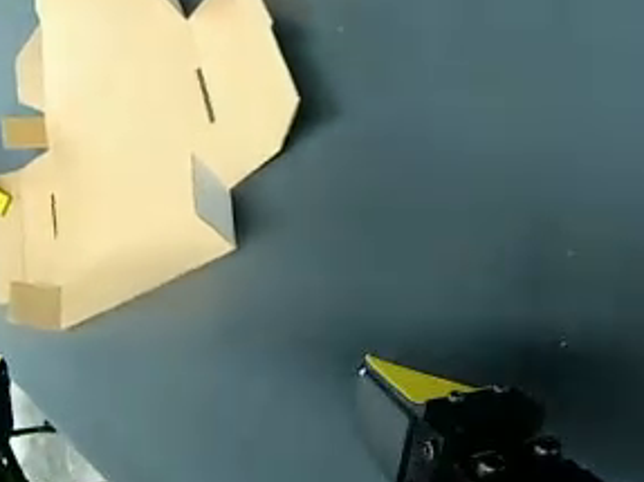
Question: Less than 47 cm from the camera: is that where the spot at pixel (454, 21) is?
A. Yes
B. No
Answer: A

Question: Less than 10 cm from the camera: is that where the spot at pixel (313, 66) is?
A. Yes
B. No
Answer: B

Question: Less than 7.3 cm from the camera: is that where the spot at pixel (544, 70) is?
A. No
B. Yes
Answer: A

